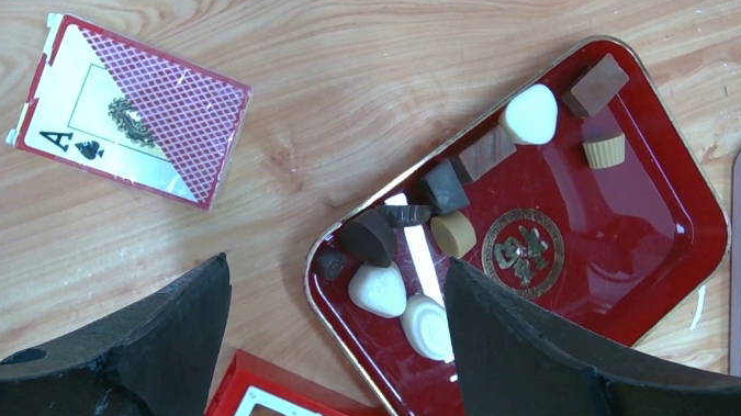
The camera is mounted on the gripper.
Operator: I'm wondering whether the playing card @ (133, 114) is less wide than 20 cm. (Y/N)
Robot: Y
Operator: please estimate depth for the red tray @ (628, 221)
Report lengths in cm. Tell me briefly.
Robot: The red tray @ (628, 221) has a depth from the camera of 30.0 cm.
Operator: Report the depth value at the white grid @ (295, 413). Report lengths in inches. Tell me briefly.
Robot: Relative to the camera, the white grid @ (295, 413) sits at a depth of 8.9 in.
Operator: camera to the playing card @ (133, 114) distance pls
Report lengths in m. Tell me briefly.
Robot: The playing card @ (133, 114) is at a depth of 0.220 m.
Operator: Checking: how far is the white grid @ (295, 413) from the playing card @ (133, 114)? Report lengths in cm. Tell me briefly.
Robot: A string stretched from the white grid @ (295, 413) to the playing card @ (133, 114) would measure 16.0 cm.
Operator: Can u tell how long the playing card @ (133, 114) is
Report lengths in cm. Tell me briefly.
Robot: The true length of the playing card @ (133, 114), not its pixel size, is 9.1 cm.
